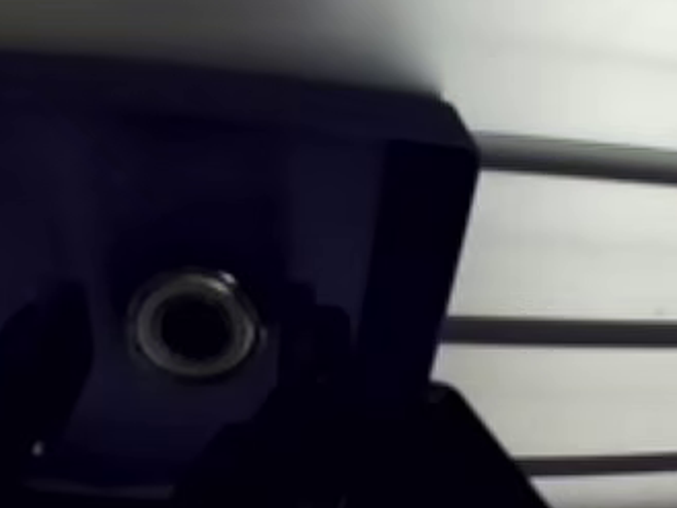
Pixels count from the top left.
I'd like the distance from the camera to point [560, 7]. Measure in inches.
6.6in

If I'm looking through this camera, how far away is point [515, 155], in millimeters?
186mm

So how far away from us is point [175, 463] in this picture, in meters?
0.216m

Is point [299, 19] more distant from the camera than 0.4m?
no

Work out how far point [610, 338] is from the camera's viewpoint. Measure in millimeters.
213mm

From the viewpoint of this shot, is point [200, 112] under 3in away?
no

